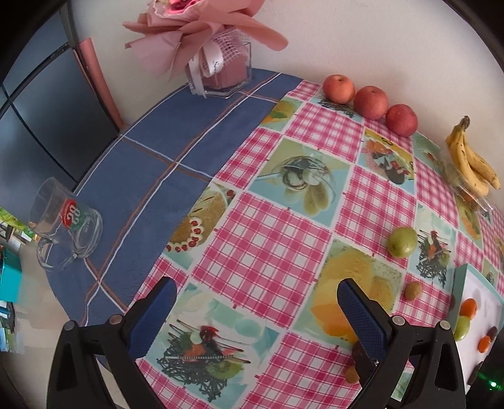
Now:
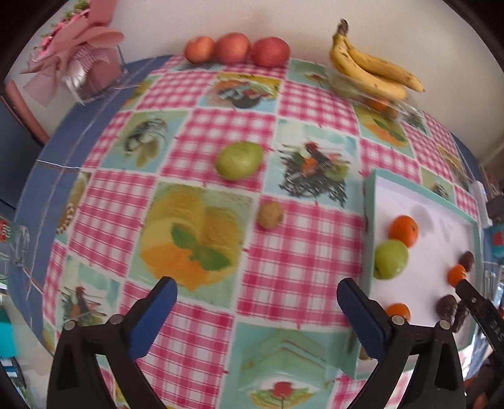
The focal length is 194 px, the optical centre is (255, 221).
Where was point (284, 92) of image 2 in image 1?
[417, 173]
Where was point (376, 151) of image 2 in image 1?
[464, 243]
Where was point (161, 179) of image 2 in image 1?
[336, 236]
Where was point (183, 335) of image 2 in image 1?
[333, 379]
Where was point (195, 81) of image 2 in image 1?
[346, 129]
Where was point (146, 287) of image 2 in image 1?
[313, 340]
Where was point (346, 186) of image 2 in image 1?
[446, 271]
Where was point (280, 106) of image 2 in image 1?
[417, 188]
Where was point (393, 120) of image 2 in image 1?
[474, 212]
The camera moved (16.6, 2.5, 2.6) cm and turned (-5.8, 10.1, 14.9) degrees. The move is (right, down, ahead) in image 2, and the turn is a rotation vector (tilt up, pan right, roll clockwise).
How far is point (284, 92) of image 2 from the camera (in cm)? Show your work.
Same point in image 1: (417, 173)
Lens distortion: too large to triangulate
Depth by eye ≈ 25.8 cm
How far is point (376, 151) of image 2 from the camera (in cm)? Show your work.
Same point in image 1: (464, 243)
Lens distortion: too large to triangulate
Depth by eye ≈ 22.8 cm
